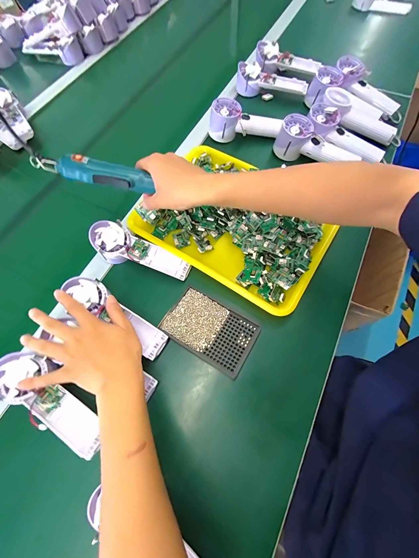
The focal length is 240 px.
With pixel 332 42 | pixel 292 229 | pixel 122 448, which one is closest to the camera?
pixel 122 448

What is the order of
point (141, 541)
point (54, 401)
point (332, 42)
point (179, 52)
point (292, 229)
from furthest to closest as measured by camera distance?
point (179, 52) → point (332, 42) → point (292, 229) → point (54, 401) → point (141, 541)

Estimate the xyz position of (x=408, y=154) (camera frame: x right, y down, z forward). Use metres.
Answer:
(0.940, -0.592, 1.157)

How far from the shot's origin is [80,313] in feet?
1.137

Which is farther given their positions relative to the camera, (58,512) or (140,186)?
(58,512)

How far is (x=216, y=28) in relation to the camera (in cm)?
111.3

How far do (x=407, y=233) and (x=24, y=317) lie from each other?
1092mm

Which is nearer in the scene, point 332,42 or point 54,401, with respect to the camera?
point 54,401

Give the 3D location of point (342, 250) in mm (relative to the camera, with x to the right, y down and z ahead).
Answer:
(238, -52, 437)

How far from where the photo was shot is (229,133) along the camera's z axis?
20.83 inches

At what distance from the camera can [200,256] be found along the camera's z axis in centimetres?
43.7

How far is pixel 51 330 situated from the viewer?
1.080 feet

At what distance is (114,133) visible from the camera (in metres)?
1.082

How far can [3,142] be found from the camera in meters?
0.557

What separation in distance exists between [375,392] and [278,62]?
0.762 metres

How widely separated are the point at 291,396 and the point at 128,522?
10.33 inches

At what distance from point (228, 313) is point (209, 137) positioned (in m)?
0.411

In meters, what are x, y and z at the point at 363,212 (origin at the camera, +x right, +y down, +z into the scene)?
(0.195, -0.084, 0.310)

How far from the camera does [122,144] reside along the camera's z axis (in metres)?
1.145

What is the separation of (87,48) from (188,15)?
56.6 cm

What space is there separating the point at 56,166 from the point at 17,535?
63.6cm

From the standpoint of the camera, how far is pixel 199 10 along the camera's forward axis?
1.010 metres

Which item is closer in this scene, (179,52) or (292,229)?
(292,229)
